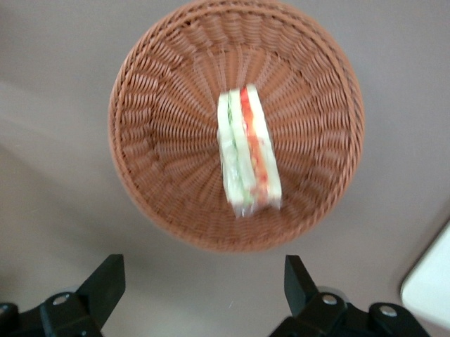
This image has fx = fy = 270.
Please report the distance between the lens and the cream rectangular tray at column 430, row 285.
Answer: I'd estimate 38.5 cm.
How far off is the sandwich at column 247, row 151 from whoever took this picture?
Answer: Looks like 27.0 cm.
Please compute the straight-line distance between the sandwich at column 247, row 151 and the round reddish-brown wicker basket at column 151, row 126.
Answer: My estimate is 15.8 cm.
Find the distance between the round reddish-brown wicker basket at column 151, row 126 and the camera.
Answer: It's 36.3 cm away.
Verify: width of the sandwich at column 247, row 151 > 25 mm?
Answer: Yes
